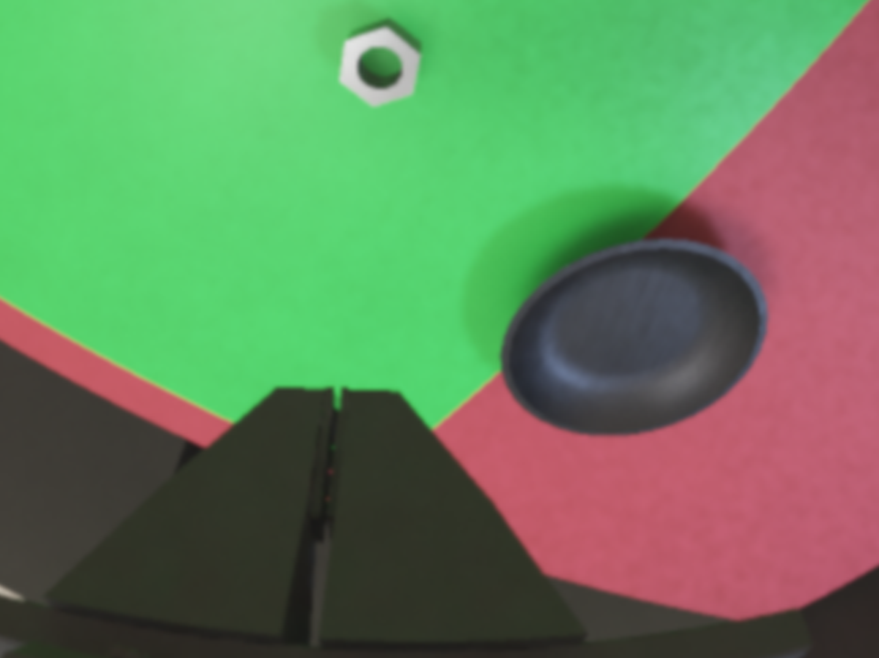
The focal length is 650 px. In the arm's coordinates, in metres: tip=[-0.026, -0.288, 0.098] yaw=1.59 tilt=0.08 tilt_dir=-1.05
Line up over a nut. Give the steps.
Nut: pixel (371, 80)
Spot straight below the gripper: (396, 119)
Offset right in the image ≈ -0.007 m
Offset up in the image ≈ 0.014 m
Image right, in the arm's axes = (cos(yaw), sin(yaw)) = (cos(1.59), sin(1.59)) = (-0.019, 1.000)
Image up, in the arm's axes = (-sin(yaw), cos(yaw)) = (-1.000, -0.019)
Move = offset right · image right + offset up · image up = -0.007 · (-0.019, 1.000) + 0.014 · (-1.000, -0.019) = (-0.014, -0.007) m
New position = tip + move = (-0.026, -0.288) + (-0.014, -0.007) = (-0.040, -0.295) m
Length of the move = √((-0.014)² + (-0.007)²) = 0.016 m
Lined up before moving (within 0.02 m)? 0.016 < 0.02, so yes
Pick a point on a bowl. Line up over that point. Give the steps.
Bowl: pixel (635, 338)
Spot straight below the gripper: (396, 119)
Offset right in the image ≈ 0.086 m
Offset up in the image ≈ -0.078 m
Image right, in the arm's axes = (cos(yaw), sin(yaw)) = (cos(1.59), sin(1.59)) = (-0.019, 1.000)
Image up, in the arm's axes = (-sin(yaw), cos(yaw)) = (-1.000, -0.019)
Move = offset right · image right + offset up · image up = 0.086 · (-0.019, 1.000) + (-0.078) · (-1.000, -0.019) = (0.076, 0.087) m
New position = tip + move = (-0.026, -0.288) + (0.076, 0.087) = (0.050, -0.201) m
Length of the move = √(0.076² + 0.087²) = 0.116 m
Lined up before moving (within 0.02 m)? 0.116 ≥ 0.02, so no
